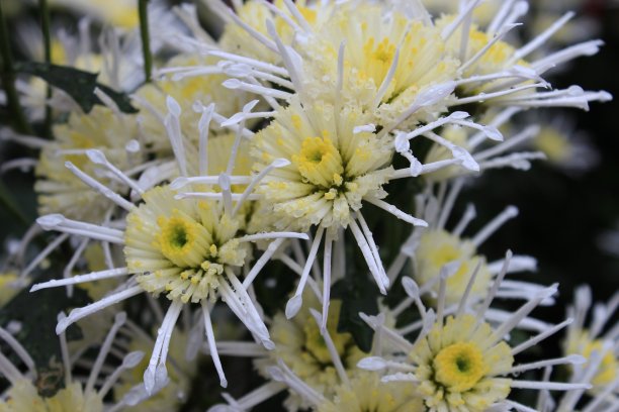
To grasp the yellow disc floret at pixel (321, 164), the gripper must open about four centimetres.
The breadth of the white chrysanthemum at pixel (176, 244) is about eight centimetres.
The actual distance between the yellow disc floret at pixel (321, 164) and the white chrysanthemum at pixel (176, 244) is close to five centimetres.
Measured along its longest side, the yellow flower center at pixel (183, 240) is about two centimetres.
